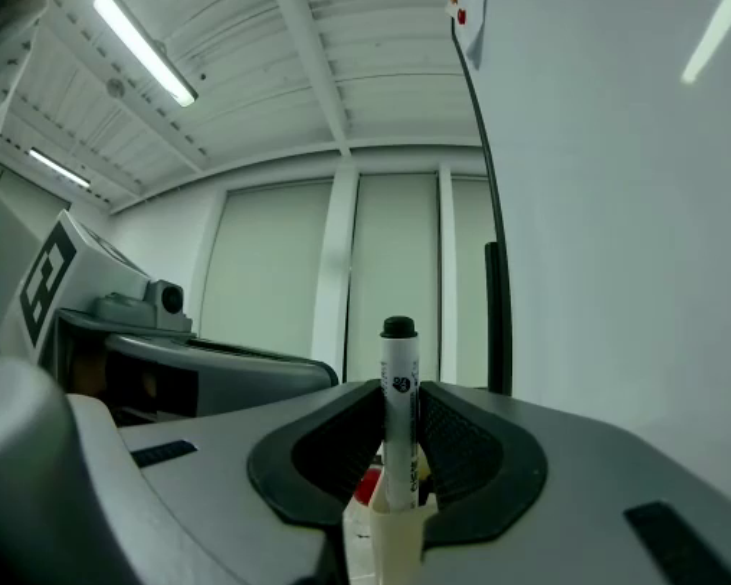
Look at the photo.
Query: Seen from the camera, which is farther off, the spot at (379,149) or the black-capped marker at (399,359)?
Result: Out of the spot at (379,149) and the black-capped marker at (399,359), the one further from the camera is the spot at (379,149).
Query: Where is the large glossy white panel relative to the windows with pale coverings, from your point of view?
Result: The glossy white panel is to the right of the windows.
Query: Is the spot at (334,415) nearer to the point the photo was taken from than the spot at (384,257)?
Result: Yes
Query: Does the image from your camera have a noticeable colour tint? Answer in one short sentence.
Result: Yes, the image has a slight greenish tint.
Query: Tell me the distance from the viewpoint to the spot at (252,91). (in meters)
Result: From where the picture was taken, the spot at (252,91) is about 1.46 metres away.
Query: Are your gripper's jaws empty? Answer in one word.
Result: No
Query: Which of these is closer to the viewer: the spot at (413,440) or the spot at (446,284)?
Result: Of the spot at (413,440) and the spot at (446,284), the shallower in depth is the spot at (413,440).
